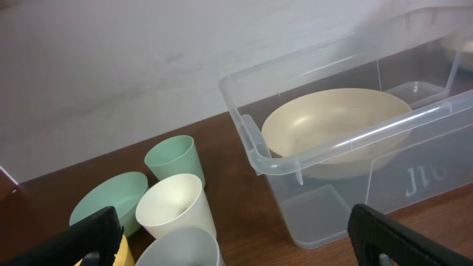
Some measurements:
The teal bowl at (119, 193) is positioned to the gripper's left.
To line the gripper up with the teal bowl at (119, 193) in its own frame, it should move 0.205 meters to the left and 0.203 meters down.
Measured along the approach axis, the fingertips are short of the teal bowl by 0.255 meters.
